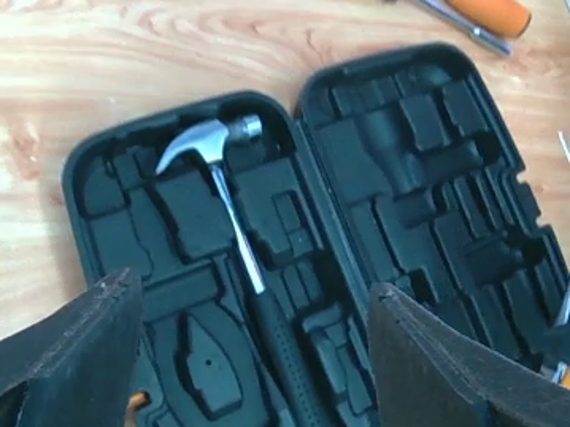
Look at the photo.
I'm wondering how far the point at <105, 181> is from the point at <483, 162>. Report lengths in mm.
259 millimetres
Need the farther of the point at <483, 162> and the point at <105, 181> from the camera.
the point at <483, 162>
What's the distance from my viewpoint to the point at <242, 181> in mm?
364 millimetres
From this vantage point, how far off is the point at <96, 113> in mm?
367 millimetres
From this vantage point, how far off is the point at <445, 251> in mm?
407 millimetres
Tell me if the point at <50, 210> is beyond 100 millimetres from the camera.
yep
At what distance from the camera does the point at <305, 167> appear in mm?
376 millimetres
